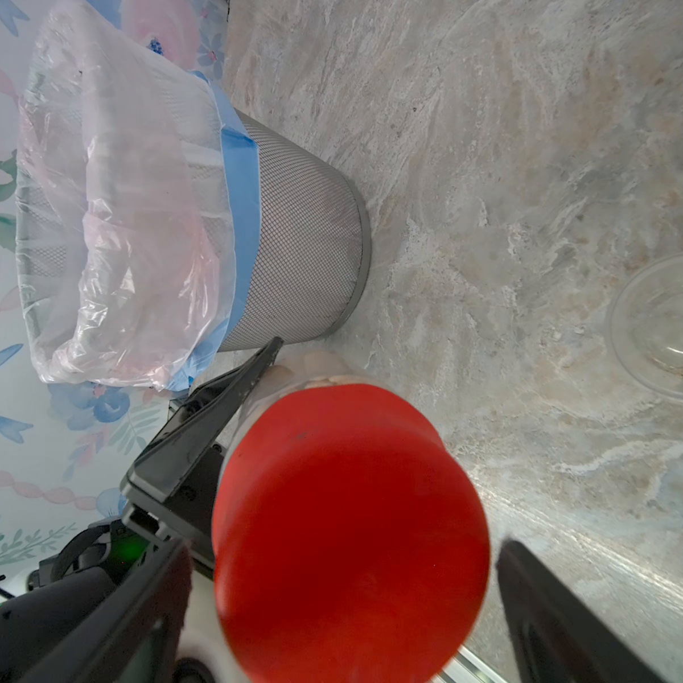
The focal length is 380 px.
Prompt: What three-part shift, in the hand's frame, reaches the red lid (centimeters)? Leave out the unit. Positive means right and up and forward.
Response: +0.0, +1.6, -0.8

